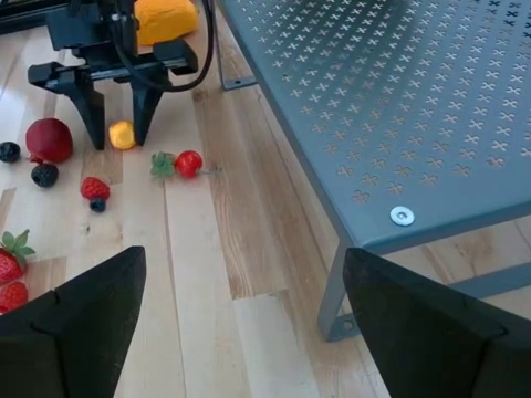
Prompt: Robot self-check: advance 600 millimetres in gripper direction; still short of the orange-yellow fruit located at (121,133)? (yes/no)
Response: No.

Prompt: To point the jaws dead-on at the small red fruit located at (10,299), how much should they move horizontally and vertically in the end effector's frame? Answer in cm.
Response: 17.2 centimetres left and 11.8 centimetres down.

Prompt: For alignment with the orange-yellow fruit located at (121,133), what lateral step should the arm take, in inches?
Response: 4.3 inches left.

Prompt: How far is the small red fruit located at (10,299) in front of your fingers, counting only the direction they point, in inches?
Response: 5.6 inches.

